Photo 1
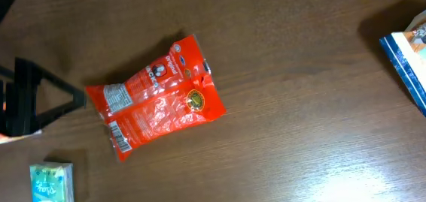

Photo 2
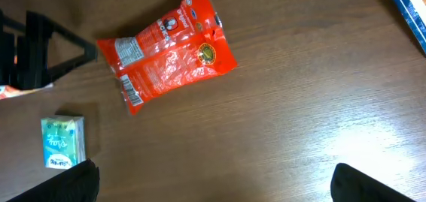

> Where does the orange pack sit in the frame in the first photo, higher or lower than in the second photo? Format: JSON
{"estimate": "lower"}
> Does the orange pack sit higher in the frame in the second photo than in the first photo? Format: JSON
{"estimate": "yes"}
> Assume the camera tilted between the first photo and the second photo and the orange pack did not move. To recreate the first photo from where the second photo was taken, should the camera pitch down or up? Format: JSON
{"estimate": "up"}
